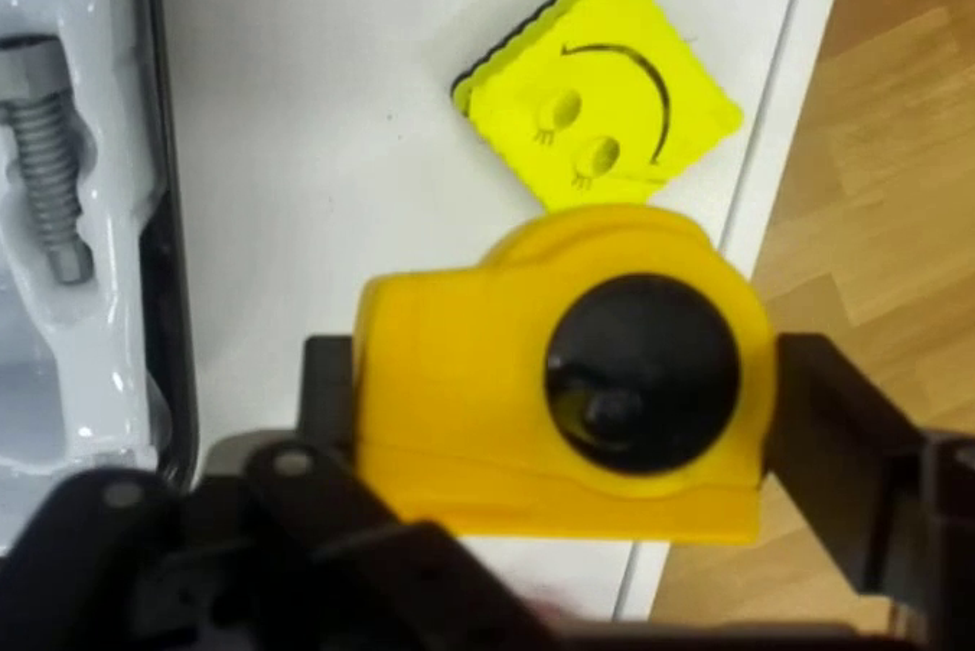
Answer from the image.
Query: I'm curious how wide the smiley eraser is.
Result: 0.050 m
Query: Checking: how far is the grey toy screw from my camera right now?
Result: 0.220 m
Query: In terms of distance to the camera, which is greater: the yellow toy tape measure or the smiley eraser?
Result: the smiley eraser
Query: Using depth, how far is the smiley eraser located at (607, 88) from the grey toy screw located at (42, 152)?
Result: 0.129 m
